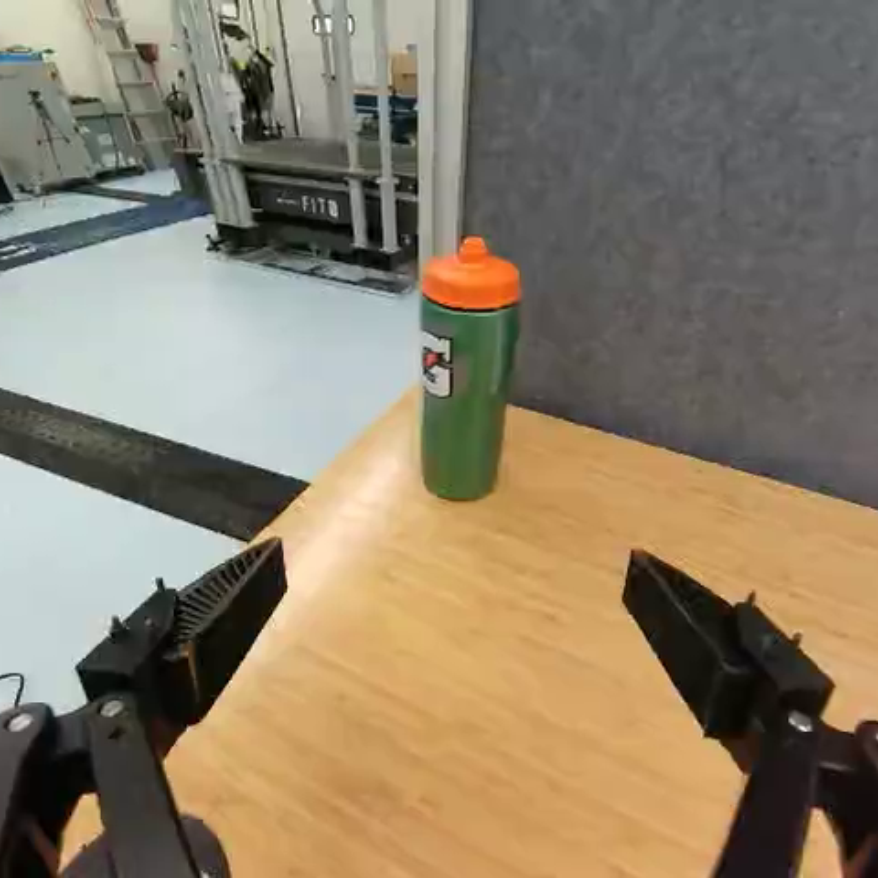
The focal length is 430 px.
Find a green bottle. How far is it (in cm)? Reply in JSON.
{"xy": [469, 392], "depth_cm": 33.7}
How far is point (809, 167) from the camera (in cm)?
33.2
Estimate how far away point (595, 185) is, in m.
0.403
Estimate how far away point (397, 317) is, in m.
2.349
